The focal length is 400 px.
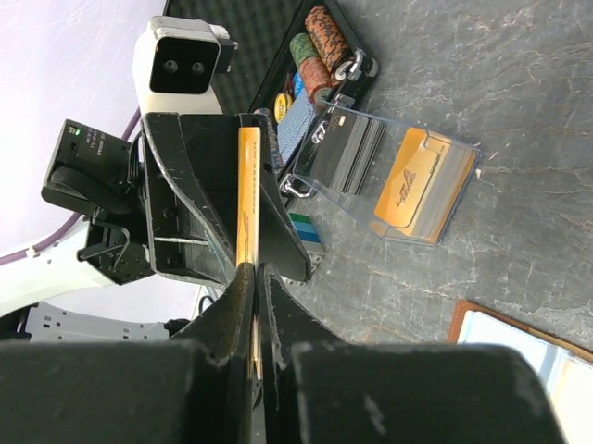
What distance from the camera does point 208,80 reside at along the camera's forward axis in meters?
0.271

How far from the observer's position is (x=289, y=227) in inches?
9.00

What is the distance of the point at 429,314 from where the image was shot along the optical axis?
36.1cm

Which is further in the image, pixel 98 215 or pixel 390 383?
pixel 98 215

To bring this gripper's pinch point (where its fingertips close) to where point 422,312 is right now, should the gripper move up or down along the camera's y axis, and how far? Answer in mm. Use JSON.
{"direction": "down", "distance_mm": 63}

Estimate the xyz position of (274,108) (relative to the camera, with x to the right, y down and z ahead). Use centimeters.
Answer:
(-3.9, -19.5, 68.5)

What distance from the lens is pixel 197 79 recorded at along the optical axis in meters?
0.265

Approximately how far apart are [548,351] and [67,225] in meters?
0.409

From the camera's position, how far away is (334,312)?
18.93 inches

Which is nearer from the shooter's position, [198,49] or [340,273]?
[198,49]

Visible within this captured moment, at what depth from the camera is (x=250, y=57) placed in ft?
2.233

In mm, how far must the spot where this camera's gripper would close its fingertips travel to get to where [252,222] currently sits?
22

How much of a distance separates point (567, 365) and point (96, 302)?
85.2cm

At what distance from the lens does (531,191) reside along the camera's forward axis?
302 mm

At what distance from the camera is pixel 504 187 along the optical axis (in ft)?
1.049

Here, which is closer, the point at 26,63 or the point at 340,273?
the point at 340,273

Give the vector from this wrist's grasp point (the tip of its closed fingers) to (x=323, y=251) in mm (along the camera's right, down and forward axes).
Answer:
(48, 20, 372)

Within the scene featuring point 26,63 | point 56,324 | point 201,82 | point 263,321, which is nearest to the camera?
point 263,321

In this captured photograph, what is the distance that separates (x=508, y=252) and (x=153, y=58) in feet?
0.925

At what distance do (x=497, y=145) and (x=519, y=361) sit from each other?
335 millimetres

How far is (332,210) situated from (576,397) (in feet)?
1.055

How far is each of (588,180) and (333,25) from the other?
386mm

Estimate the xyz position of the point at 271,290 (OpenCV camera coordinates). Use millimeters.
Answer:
(-7, 19, 110)

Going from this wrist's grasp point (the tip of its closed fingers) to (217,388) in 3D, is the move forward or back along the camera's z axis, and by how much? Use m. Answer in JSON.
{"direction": "back", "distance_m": 0.104}

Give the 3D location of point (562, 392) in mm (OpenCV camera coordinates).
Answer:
(158, 102, 252)

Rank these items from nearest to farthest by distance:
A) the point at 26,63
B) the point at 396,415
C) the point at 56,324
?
the point at 396,415, the point at 56,324, the point at 26,63

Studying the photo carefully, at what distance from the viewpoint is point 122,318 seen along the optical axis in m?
0.889
